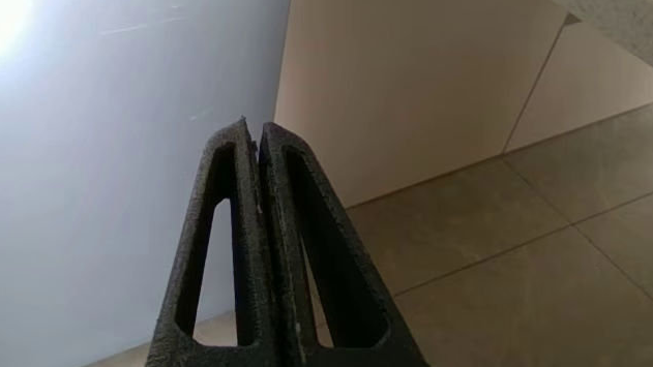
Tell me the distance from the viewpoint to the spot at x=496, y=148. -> roughly 1.40 metres
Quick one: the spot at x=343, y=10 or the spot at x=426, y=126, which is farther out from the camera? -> the spot at x=426, y=126
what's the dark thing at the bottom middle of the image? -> a black two-fingered gripper
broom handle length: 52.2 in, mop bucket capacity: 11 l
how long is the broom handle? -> the broom handle is 52.2 in long.
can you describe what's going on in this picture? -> a black gripper with its two fingers closed together points into what looks like a kitchen, and it doesn't seem to be holding anything. there's a smooth grey-blue surface on the left, beige panels behind, and a brownish tiled floor on the right. a bit of speckled surface pokes in at the top right corner.
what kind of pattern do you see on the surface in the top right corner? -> it has a fine speckled pattern, a bit like stone.
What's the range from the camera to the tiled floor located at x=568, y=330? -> roughly 1.29 metres
